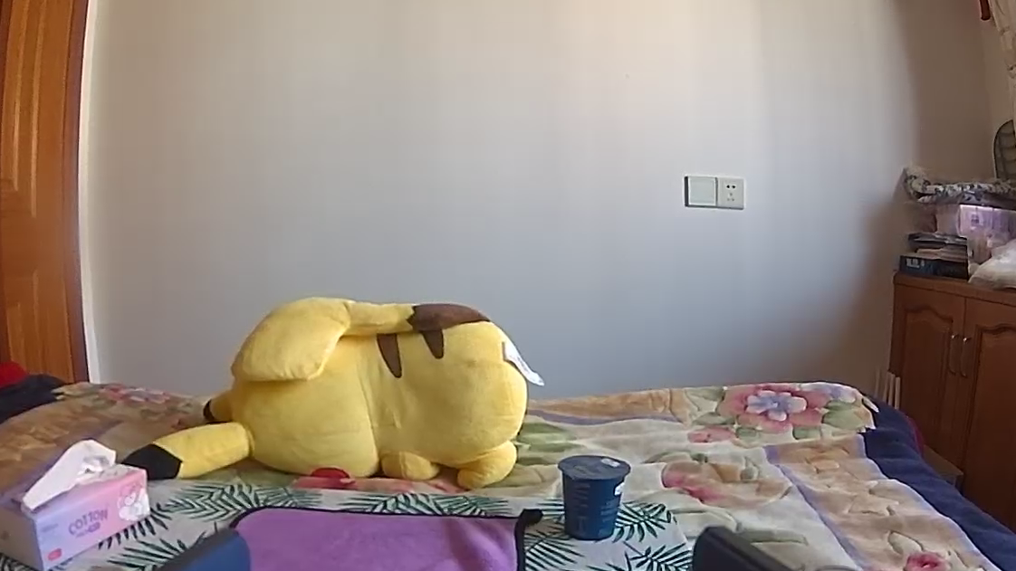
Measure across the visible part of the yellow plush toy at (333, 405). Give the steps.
Real size ~ 20.6 cm
Edge pixels: (331, 467), (337, 299)
Apparent size = sqrt((337 - 331)**2 + (467 - 299)**2) = 168 px
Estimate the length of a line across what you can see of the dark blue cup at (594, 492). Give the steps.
Real size ~ 7.8 cm
Edge pixels: (594, 455), (594, 540)
Apparent size = 540 - 455 = 85 px
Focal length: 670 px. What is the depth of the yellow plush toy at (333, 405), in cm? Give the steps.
Distance = focal length * real size / apparent size = 670 * 20.6 / 168 = 82.2 cm
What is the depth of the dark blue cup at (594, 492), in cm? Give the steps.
Distance = focal length * real size / apparent size = 670 * 7.8 / 85 = 61.5 cm
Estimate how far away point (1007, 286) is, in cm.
111.2
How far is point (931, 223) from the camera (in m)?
1.505
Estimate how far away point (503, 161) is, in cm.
168.4
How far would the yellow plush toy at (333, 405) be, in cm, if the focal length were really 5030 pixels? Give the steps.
Distance = focal length * real size / apparent size = 5030 * 20.6 / 168 = 616.8 cm
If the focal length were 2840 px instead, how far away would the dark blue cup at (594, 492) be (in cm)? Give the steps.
Distance = focal length * real size / apparent size = 2840 * 7.8 / 85 = 260.6 cm
